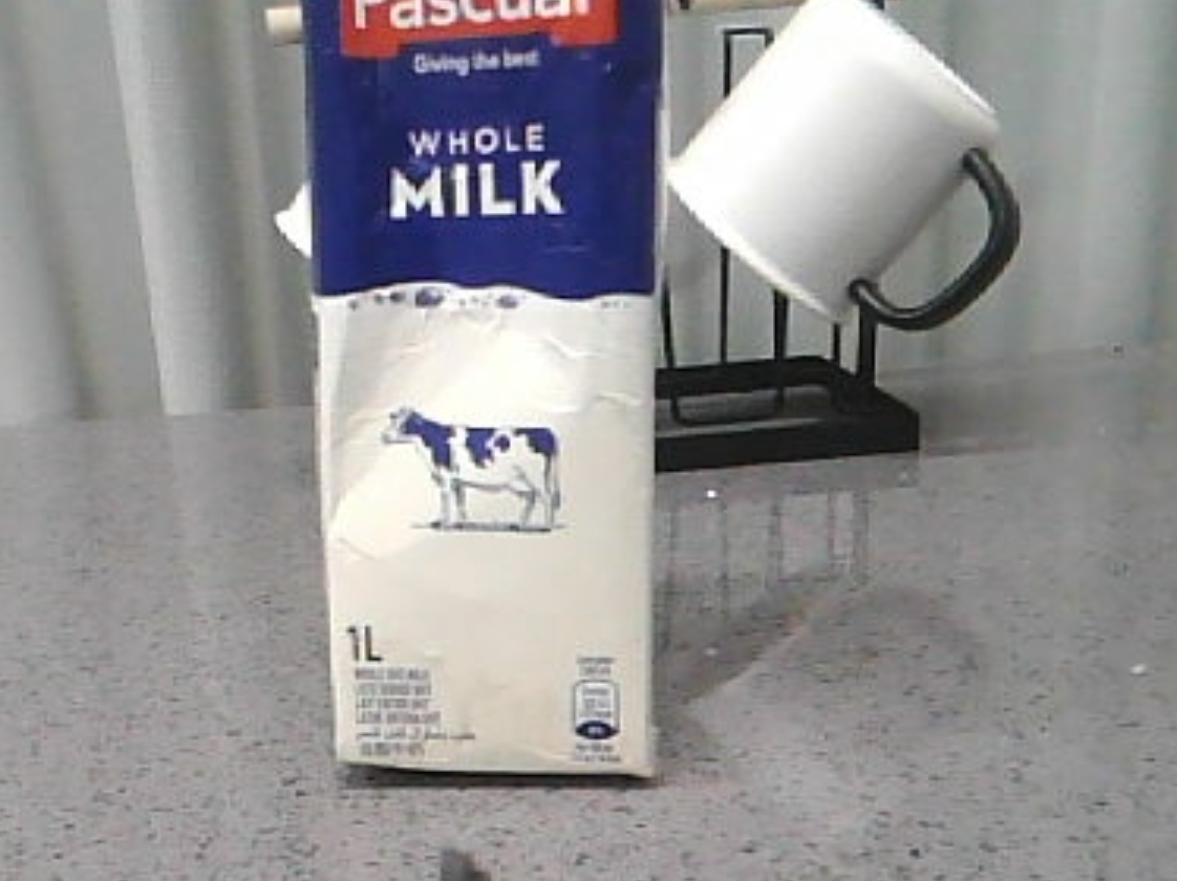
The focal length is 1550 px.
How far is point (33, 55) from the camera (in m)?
0.720
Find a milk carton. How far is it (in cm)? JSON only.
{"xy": [489, 369], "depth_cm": 32.4}
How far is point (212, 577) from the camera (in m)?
0.525
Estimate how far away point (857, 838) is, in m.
0.327
